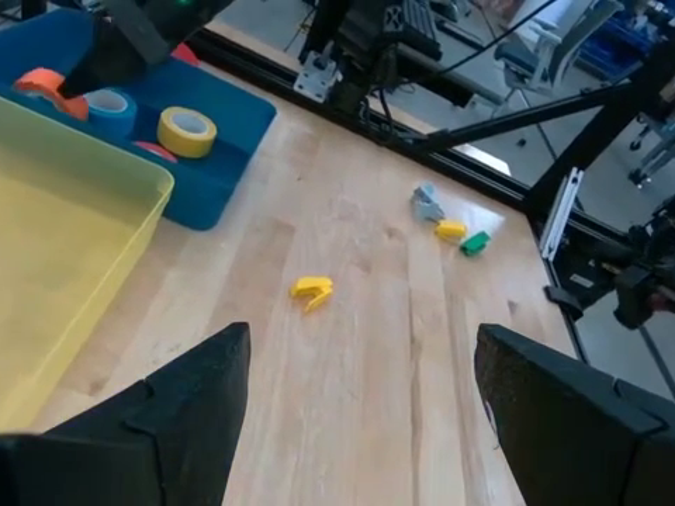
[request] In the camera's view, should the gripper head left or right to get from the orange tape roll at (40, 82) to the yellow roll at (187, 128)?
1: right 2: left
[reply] 1
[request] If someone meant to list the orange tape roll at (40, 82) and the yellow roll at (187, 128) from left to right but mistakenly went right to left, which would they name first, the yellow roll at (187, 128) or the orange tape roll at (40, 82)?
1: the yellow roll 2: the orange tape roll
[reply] 1
